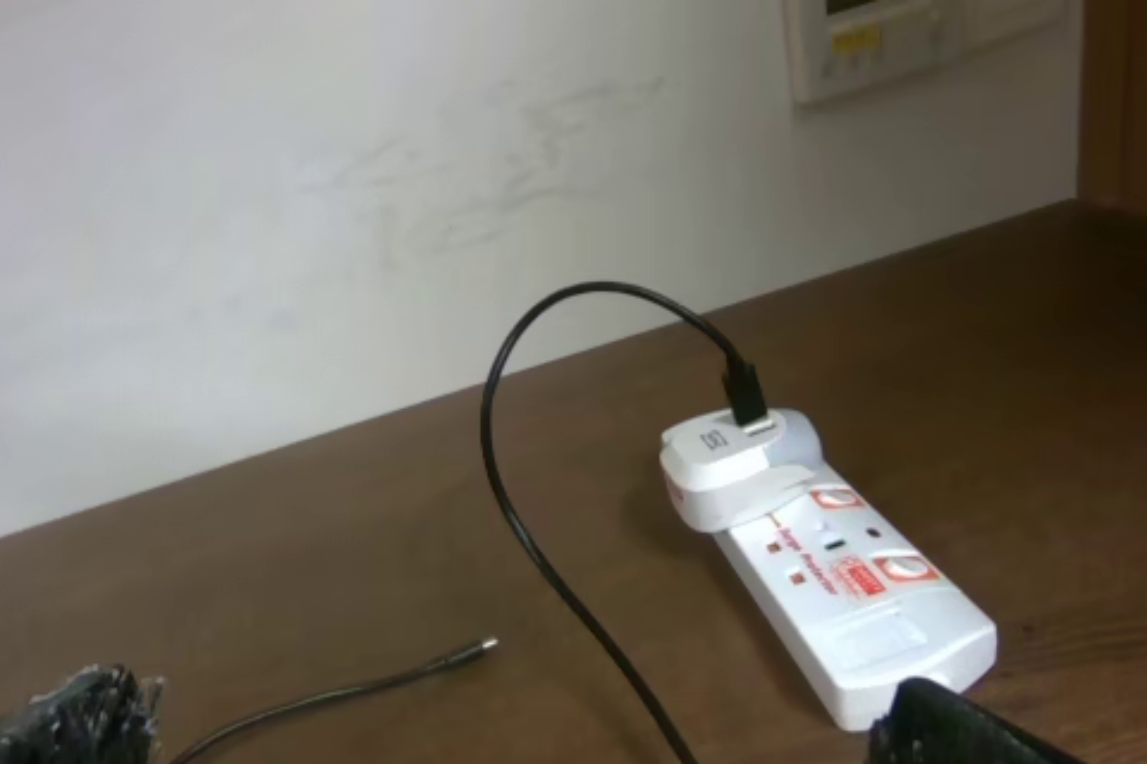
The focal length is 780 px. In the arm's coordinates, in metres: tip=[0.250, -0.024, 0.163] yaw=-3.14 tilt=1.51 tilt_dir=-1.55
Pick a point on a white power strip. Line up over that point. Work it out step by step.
White power strip: at (878, 624)
Going straight down, the gripper lands: below the picture
Gap right in the picture ≈ 0.093 m
Gap up in the picture ≈ 0.152 m
Picture right, in the arm's axes = (cos(yaw), sin(yaw)) = (cos(-3.14), sin(-3.14)) = (-1.000, -0.002)
Picture up, in the arm's axes = (-sin(yaw), cos(yaw)) = (0.002, -1.000)
Move = gap right * picture right + gap up * picture up = 0.093 * (-1.000, -0.002) + 0.152 * (0.002, -1.000) = (-0.093, -0.152) m
New position = tip + move = (0.250, -0.024) + (-0.093, -0.152) = (0.157, -0.176) m
Length of the move = sqrt((-0.093)^2 + (-0.152)^2) = 0.178 m
Lined up before moving (within 0.02 m)? 0.178 >= 0.02, so no
